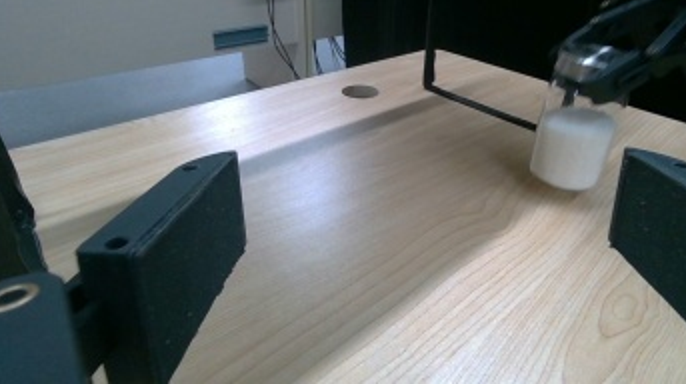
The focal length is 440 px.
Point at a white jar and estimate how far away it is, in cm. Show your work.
Position in the image: (571, 145)
Edges: (542, 106), (617, 128)
Size in the image = sqrt((617 - 542)**2 + (128 - 106)**2) = 78 px
True size ~ 7.9 cm
Distance from the camera = focal length * true size / size in the image = 440 * 7.9 / 78 = 44.6 cm
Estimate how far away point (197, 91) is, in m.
2.504
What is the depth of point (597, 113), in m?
0.449
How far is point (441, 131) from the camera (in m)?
0.619
